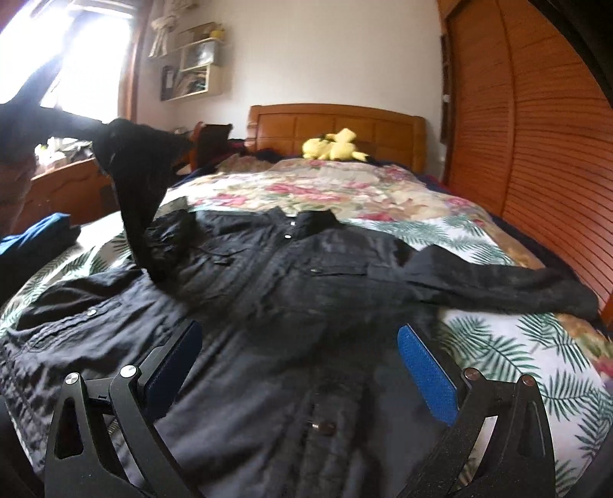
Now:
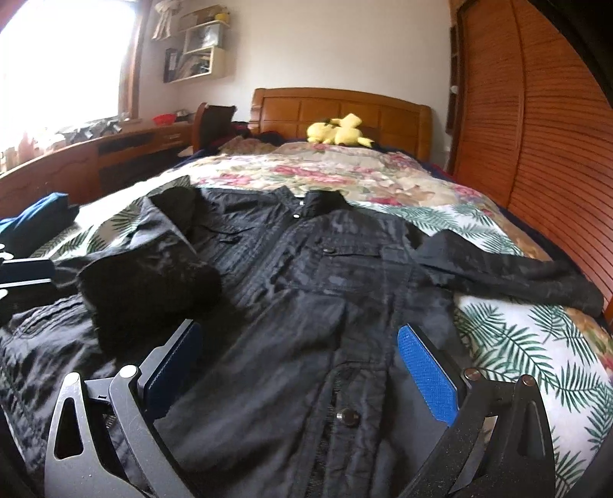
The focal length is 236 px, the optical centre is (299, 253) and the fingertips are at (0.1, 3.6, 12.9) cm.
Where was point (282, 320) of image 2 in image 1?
[269, 339]
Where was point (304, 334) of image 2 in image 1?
[289, 352]
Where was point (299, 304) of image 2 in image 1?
[286, 323]
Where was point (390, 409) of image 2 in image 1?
[365, 421]
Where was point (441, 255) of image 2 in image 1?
[427, 271]
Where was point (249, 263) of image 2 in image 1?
[241, 284]
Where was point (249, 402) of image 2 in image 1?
[236, 411]
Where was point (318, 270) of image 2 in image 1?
[306, 290]
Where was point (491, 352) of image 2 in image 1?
[475, 364]
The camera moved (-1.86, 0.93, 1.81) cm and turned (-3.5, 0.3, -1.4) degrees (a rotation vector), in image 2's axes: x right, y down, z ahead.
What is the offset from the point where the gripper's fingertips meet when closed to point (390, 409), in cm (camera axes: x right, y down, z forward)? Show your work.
In image 1: (365, 421)
Lens distortion: too large to triangulate
Depth by eye ≈ 13.9 cm
Right of the camera ≈ 6.8 cm
Down from the camera ≈ 11.6 cm
Offset = (right, down, depth) - fingertips = (6.8, 11.6, 13.9) - (0.1, 3.6, 12.9) = (6.7, 8.0, 1.0) cm
Between the fingers? no
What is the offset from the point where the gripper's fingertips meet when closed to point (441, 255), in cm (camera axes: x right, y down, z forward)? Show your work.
In image 1: (427, 271)
Lens distortion: too large to triangulate
Depth by eye ≈ 29.7 cm
Right of the camera ≈ 20.4 cm
Down from the camera ≈ 0.3 cm
Offset = (right, down, depth) - fingertips = (20.4, 0.3, 29.7) - (0.1, 3.6, 12.9) = (20.3, -3.3, 16.8) cm
Between the fingers? no
